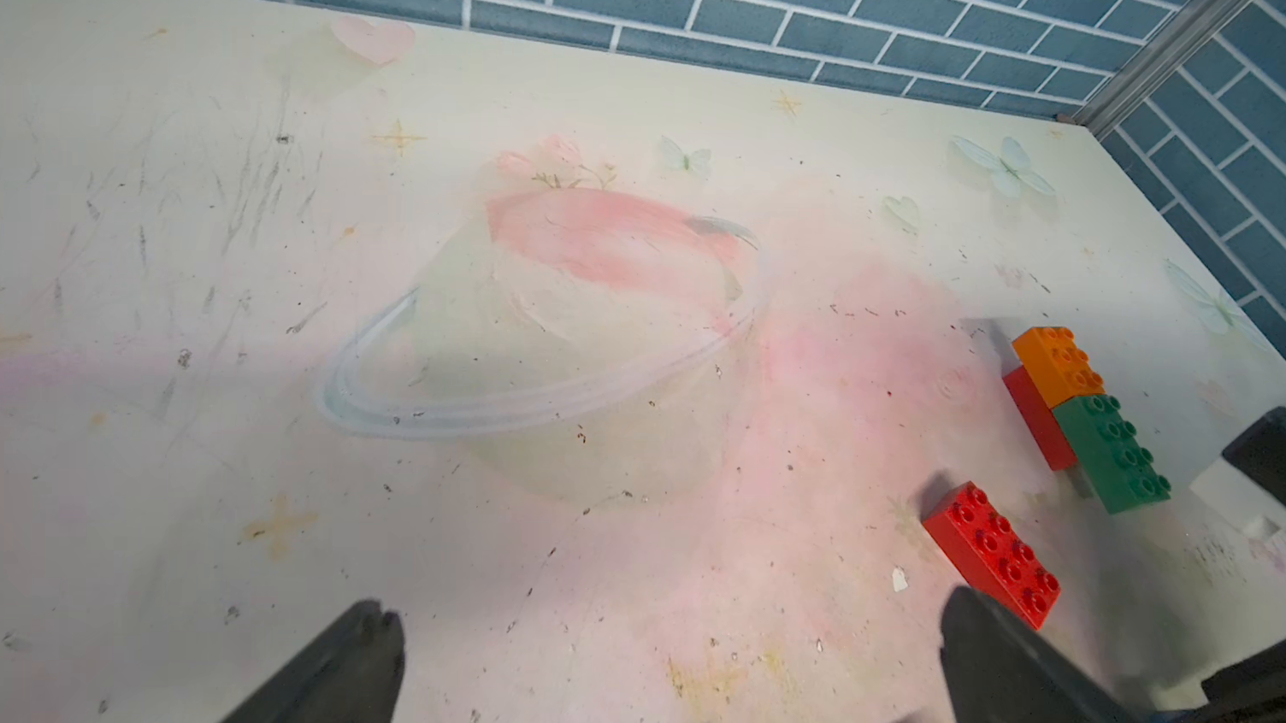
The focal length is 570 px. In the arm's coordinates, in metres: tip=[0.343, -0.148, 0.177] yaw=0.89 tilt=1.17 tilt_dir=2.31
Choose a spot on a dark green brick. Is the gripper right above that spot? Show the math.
Dark green brick: pixel (1110, 453)
Going straight down, the gripper lands at: (526, 702)
Gap right in the image ≈ 0.317 m
Gap up in the image ≈ 0.117 m
Image right, in the arm's axes = (cos(yaw), sin(yaw)) = (cos(0.89), sin(0.89)) = (0.629, 0.777)
Image up, in the arm's axes = (-sin(yaw), cos(yaw)) = (-0.777, 0.629)
Move = gap right * image right + gap up * image up = 0.317 * (0.629, 0.777) + 0.117 * (-0.777, 0.629) = (0.108, 0.320) m
Target = tip + move = (0.343, -0.148) + (0.108, 0.320) = (0.451, 0.172) m
Length of the move = sqrt(0.108^2 + 0.320^2) = 0.338 m
Lined up (within 0.02 m)? 0.338 >= 0.02, so no
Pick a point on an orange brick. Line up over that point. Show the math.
Orange brick: pixel (1058, 360)
Going straight down, the gripper lands at: (526, 702)
Gap right in the image ≈ 0.305 m
Gap up in the image ≈ 0.173 m
Image right, in the arm's axes = (cos(yaw), sin(yaw)) = (cos(0.89), sin(0.89)) = (0.629, 0.777)
Image up, in the arm's axes = (-sin(yaw), cos(yaw)) = (-0.777, 0.629)
Move = gap right * image right + gap up * image up = 0.305 * (0.629, 0.777) + 0.173 * (-0.777, 0.629) = (0.057, 0.346) m
Target = tip + move = (0.343, -0.148) + (0.057, 0.346) = (0.400, 0.198) m
Length of the move = sqrt(0.057^2 + 0.346^2) = 0.351 m
Already lined up (within 0.02 m)? 0.351 >= 0.02, so no
